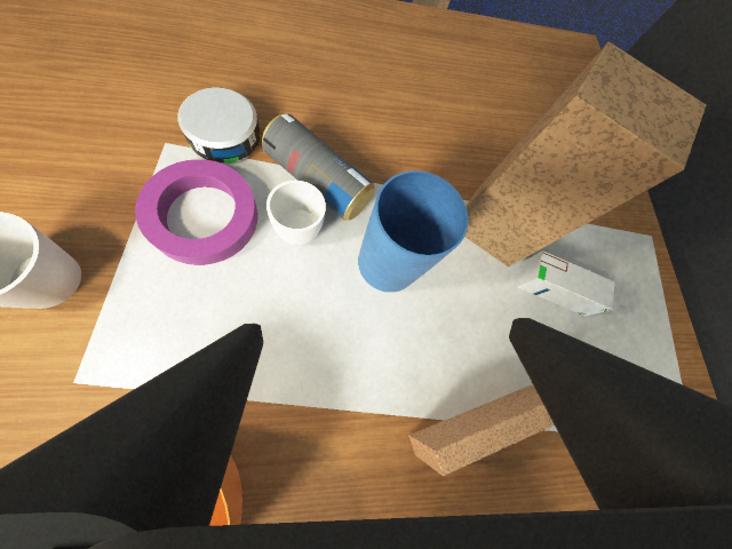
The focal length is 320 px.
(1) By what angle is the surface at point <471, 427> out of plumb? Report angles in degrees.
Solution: 0 deg.
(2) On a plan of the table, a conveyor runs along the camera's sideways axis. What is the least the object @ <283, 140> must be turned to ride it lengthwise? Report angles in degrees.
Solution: 40 deg.
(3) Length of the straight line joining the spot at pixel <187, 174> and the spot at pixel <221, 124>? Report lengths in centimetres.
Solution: 6.9 cm.
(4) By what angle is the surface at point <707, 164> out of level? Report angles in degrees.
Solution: 90 deg.
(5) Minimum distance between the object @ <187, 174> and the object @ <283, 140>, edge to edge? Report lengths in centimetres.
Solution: 4.2 cm.
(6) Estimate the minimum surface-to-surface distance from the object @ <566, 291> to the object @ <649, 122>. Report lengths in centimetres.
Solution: 1.2 cm.
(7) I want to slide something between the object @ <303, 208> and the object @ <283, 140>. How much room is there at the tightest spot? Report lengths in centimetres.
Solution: 0.9 cm.
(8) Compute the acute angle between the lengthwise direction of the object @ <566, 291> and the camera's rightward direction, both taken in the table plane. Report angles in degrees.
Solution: 21 deg.
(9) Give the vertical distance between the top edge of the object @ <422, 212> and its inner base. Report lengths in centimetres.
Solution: 11.7 cm.
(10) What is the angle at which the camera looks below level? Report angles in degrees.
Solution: 70 deg.
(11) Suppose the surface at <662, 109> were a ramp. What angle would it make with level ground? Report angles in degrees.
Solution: 0 deg.
